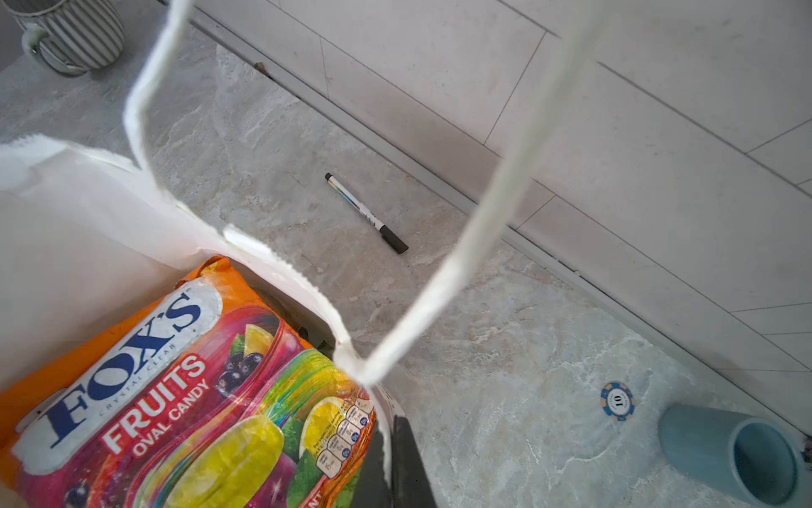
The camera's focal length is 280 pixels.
A vertical partition drawn in the image halfway between the orange-and-magenta packet near (176, 396) and the poker chip near (618, 401) splits the picture in two. Which part holds the orange-and-magenta packet near (176, 396): right or left?
=> left
Sweeping the orange-and-magenta packet near (176, 396) closer to the poker chip near (618, 401): fingers go on which side of the orange-and-magenta packet near (176, 396), right or left, in the camera view?
=> left
To make 'the poker chip near (618, 401) is ___ the camera than the orange-and-magenta packet near (176, 396)' true, which would you put in the blank, closer to or farther from?
=> farther from
